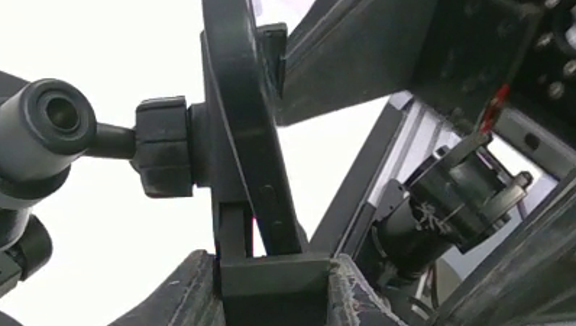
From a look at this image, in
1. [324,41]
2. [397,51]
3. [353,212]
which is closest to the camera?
[324,41]

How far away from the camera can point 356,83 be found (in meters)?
0.222

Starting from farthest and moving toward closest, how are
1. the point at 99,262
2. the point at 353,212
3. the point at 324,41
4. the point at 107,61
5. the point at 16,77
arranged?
the point at 353,212 > the point at 107,61 > the point at 16,77 > the point at 99,262 > the point at 324,41

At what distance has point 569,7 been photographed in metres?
0.191

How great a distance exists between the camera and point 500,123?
216 mm

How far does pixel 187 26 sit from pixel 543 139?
513 millimetres

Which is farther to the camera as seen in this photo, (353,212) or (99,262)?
(353,212)

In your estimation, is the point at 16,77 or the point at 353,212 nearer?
the point at 16,77

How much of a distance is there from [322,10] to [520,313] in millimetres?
109

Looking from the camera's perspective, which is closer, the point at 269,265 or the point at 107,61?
the point at 269,265

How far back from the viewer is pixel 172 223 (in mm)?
487

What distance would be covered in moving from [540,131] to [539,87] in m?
0.015

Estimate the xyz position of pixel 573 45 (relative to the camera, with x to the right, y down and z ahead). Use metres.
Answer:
(0.088, -0.036, 0.193)

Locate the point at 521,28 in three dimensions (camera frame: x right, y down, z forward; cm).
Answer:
(7.4, -4.2, 19.8)

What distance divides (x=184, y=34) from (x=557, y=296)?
548mm

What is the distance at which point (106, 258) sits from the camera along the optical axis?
433mm

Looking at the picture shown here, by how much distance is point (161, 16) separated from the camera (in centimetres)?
64.9

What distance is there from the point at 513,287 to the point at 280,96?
0.308 feet

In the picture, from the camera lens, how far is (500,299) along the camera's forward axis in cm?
14.3

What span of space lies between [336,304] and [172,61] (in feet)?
1.754

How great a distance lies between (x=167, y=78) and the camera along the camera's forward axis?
0.591 m

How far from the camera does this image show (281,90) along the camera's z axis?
199 millimetres

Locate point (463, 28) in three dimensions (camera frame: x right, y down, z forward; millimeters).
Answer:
(60, -46, 216)
